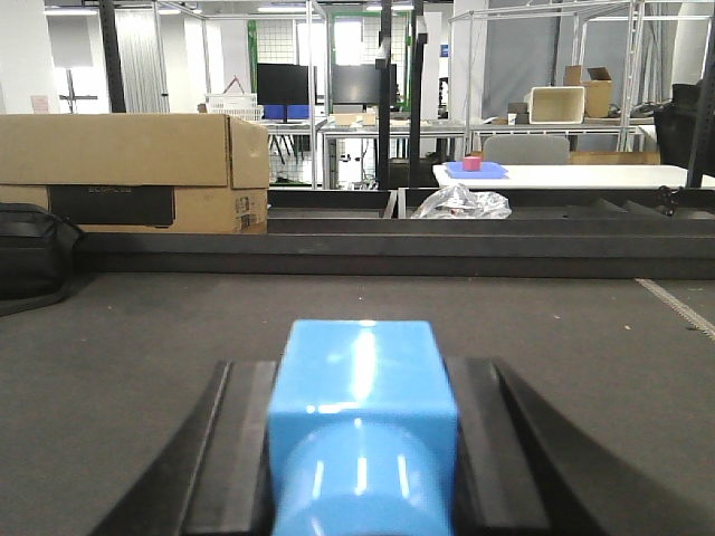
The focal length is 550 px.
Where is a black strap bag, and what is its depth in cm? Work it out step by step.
Position in the image: (38, 240)
Endpoints: (41, 208), (41, 306)
Apparent size = 306 - 208 = 98 px
Actual size ≈ 16.3 cm
Depth = focal length · actual size / apparent size = 550 · 16.3 / 98 = 91.5 cm
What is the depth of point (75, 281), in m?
0.987
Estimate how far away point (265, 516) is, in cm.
7.7
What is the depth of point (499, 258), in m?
0.968
